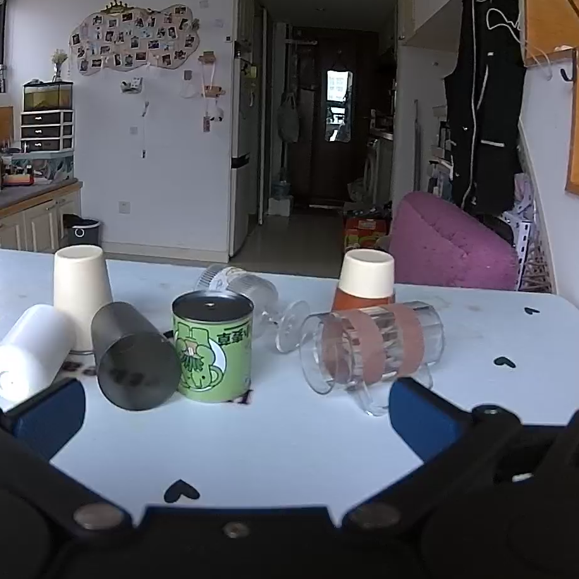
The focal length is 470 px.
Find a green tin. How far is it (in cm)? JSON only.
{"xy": [211, 321], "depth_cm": 38.5}
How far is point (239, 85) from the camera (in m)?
2.811
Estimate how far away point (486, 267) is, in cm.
84.7
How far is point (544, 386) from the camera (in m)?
0.413
